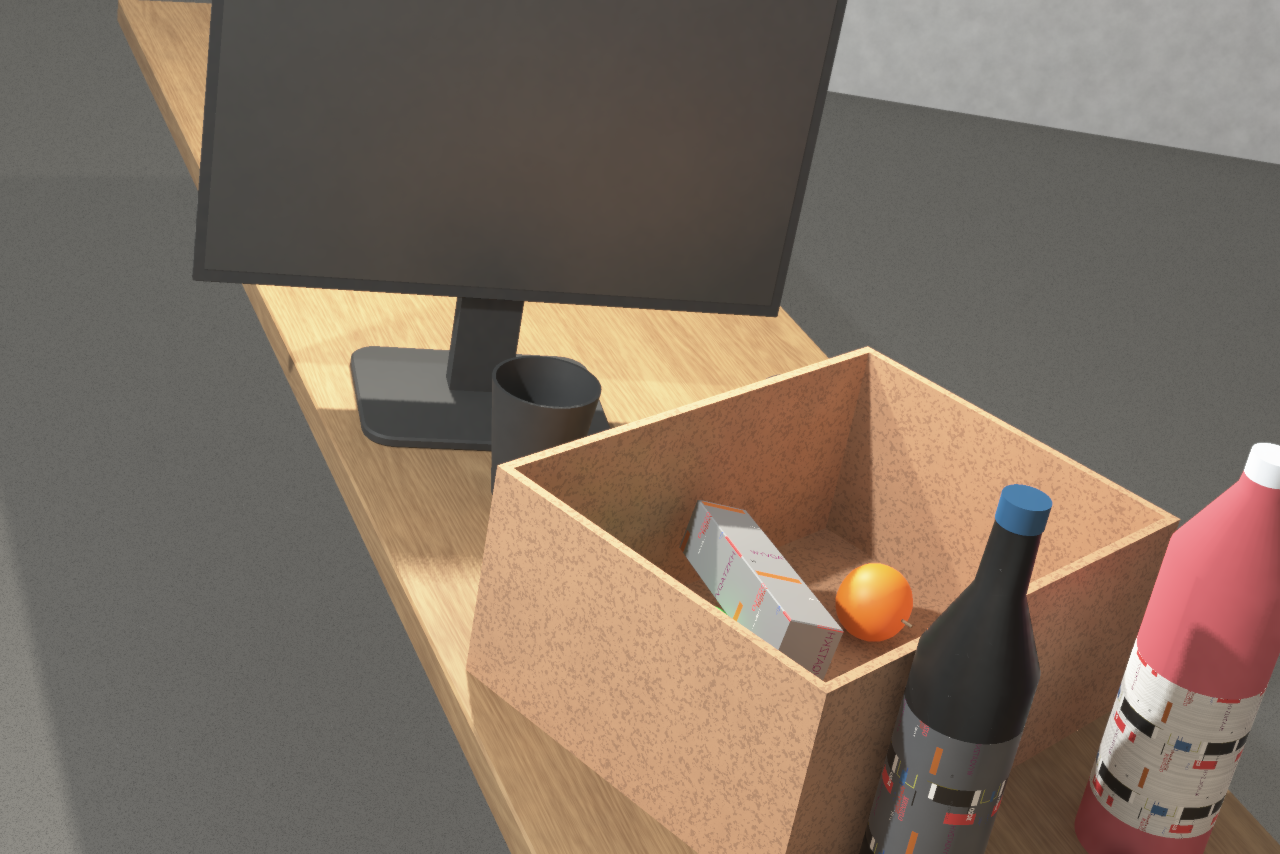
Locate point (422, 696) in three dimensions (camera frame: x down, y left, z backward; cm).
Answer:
(33.9, 27.3, -257.5)

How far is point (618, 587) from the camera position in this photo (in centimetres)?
132.9

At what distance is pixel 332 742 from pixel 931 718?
1360mm

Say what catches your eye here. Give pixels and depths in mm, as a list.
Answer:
- cup (536, 421): 1618 mm

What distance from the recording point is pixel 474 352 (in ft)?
5.909

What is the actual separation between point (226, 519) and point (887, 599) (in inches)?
59.64

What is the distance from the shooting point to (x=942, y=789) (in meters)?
1.250

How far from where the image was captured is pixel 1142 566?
147.6 centimetres

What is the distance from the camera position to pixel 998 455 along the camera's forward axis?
1.580 metres

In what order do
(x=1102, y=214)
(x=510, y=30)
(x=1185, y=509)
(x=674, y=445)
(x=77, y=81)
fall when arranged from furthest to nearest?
(x=1102, y=214), (x=77, y=81), (x=1185, y=509), (x=510, y=30), (x=674, y=445)

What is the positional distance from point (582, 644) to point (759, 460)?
296mm

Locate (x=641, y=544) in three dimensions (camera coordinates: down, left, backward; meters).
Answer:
(0.088, -0.001, -1.541)

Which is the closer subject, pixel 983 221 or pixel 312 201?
pixel 312 201

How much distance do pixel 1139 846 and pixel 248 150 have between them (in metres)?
0.871

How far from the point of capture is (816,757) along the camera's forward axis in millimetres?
1245

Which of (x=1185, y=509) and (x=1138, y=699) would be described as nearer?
(x=1138, y=699)

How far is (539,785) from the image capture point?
1367mm

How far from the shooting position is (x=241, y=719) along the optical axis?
8.118ft
